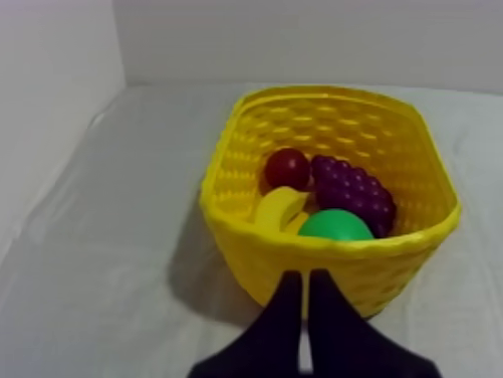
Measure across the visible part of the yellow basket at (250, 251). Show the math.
Real span ≈ 19.0 cm
Edge pixels: (201, 184), (460, 214)
Span in the image = √((460 - 201)² + (214 - 184)²) = 261 px
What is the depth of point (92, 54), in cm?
56.2
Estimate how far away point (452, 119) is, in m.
0.59
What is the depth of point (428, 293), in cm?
33.7
